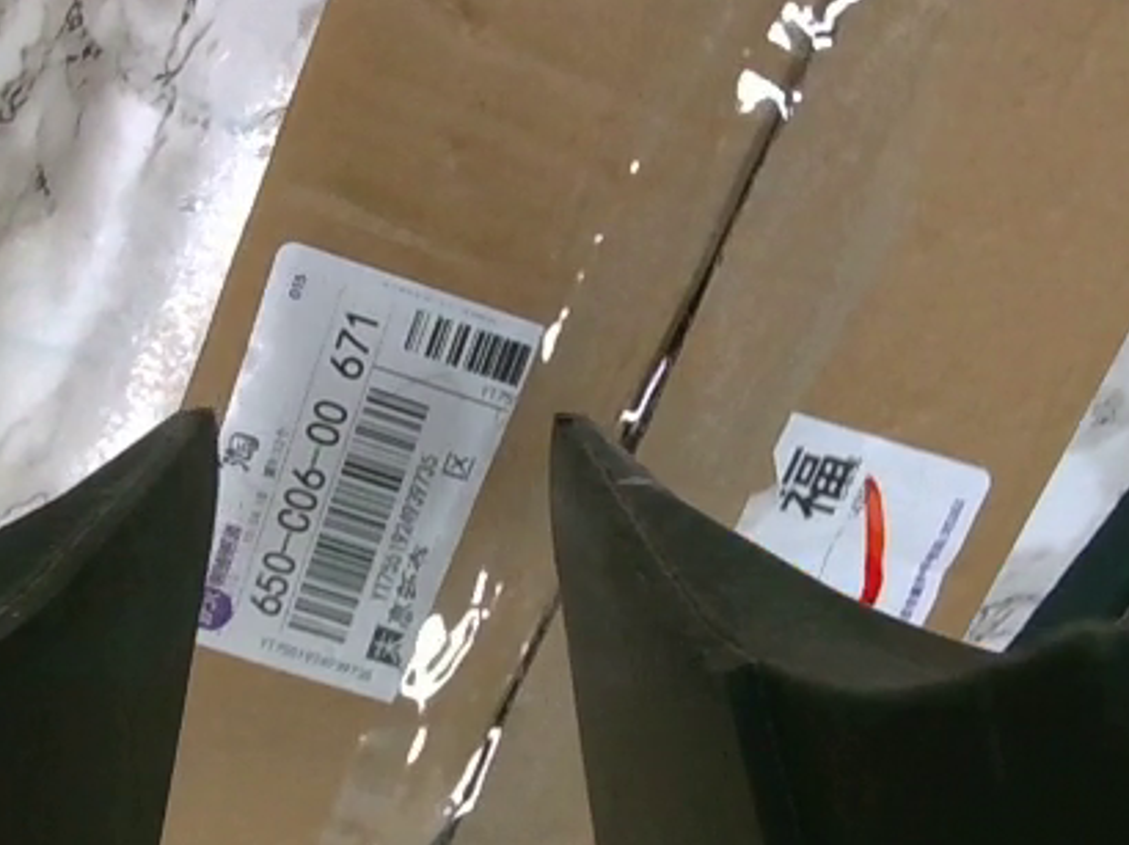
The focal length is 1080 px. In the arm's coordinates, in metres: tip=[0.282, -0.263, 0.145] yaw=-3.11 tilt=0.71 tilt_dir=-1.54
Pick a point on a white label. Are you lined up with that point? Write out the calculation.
White label: at (378, 386)
Going straight down, the gripper lands at: (388, 381)
Offset right in the picture ~ -0.002 m
Offset up in the picture ~ -0.001 m
Picture right, in the arm's axes = (cos(yaw), sin(yaw)) = (cos(-3.11), sin(-3.11)) = (-1.000, -0.032)
Picture up, in the arm's axes = (-sin(yaw), cos(yaw)) = (0.032, -1.000)
Move = offset right * picture right + offset up * picture up = -0.002 * (-1.000, -0.032) + (-0.001) * (0.032, -1.000) = (0.002, 0.001) m
New position = tip + move = (0.282, -0.263) + (0.002, 0.001) = (0.284, -0.262) m
Distance to move = sqrt(0.002**2 + 0.001**2) = 0.002 m
Lined up (within 0.02 m)? 0.002 < 0.02, so yes
